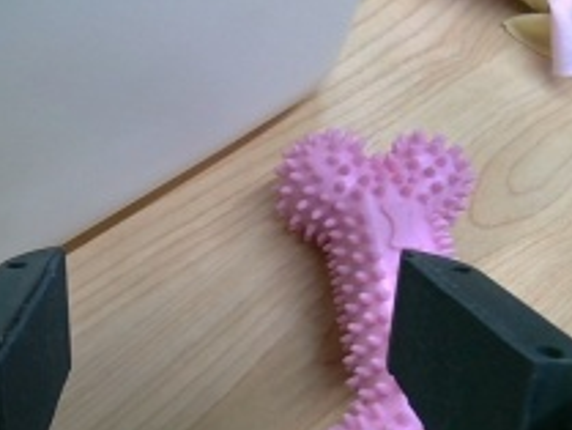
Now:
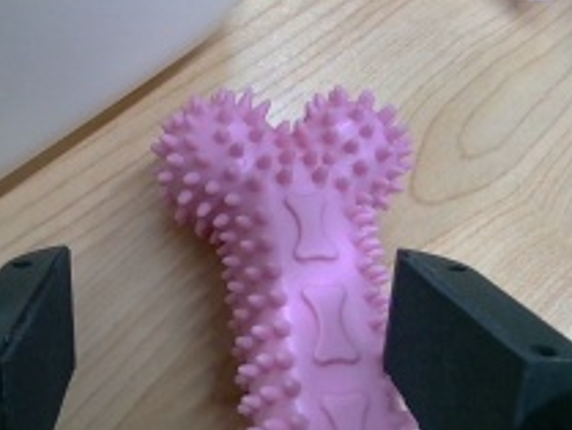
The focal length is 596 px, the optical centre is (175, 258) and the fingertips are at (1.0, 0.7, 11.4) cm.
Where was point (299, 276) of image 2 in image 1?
[395, 259]
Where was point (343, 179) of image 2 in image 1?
[423, 195]
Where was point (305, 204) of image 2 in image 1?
[396, 210]
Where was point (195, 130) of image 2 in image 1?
[312, 155]
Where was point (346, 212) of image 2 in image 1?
[427, 218]
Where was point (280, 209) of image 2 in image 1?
[377, 213]
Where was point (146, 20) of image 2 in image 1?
[258, 79]
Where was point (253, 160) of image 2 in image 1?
[355, 178]
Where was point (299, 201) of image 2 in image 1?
[391, 208]
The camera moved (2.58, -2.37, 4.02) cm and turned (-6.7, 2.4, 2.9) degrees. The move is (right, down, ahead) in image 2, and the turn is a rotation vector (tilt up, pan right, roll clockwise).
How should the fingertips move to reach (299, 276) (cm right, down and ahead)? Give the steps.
Same point in image 1: (395, 259)
Lens distortion: small
With the camera's turn undone = (395, 259) rotated by (6.7, -2.4, -2.9) degrees = (367, 179)
Parallax in y = 179 - 276 = -97 px
Pixels from centre = 179 - 258 = -79 px
Depth = (focal length * move down - pixels from centre * move ahead) / parallax = (596 * (-2.37) - (-79) * 4.02) / (-97) = (-1412.52 - (-317.58)) / (-97) = -1094.94 / (-97) = 11.3 cm
Right of the camera = (x - centre x) * depth / focal length = (299 - 175) * 11.3 / 596 = 2.4 cm
Down from the camera = (y - centre y) * depth / focal length = (276 - 258) * 11.3 / 596 = 0.3 cm
From the fingertips = (right, down, depth) - fingertips = (2.4, 0.3, 11.3) - (1.0, 0.7, 11.4) = (1.4, -0.4, -0.1) cm
Between the fingers? yes
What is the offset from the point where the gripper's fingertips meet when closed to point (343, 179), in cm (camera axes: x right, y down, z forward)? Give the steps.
Same point in image 1: (423, 195)
Lens distortion: small
With the camera's turn undone = (423, 195) rotated by (6.7, -2.4, -2.9) degrees = (394, 113)
Parallax in y = 113 - 179 = -66 px
Pixels from centre = 113 - 258 = -145 px
Depth = (focal length * move down - pixels from centre * move ahead) / parallax = (596 * (-2.37) - (-145) * 4.02) / (-66) = (-1412.52 - (-582.9)) / (-66) = -829.62 / (-66) = 12.6 cm
Right of the camera = (x - centre x) * depth / focal length = (343 - 175) * 12.6 / 596 = 3.6 cm
Down from the camera = (y - centre y) * depth / focal length = (179 - 258) * 12.6 / 596 = -1.7 cm
From the fingertips = (right, down, depth) - fingertips = (3.6, -1.7, 12.6) - (1.0, 0.7, 11.4) = (2.6, -2.4, 1.2) cm
Between the fingers? no
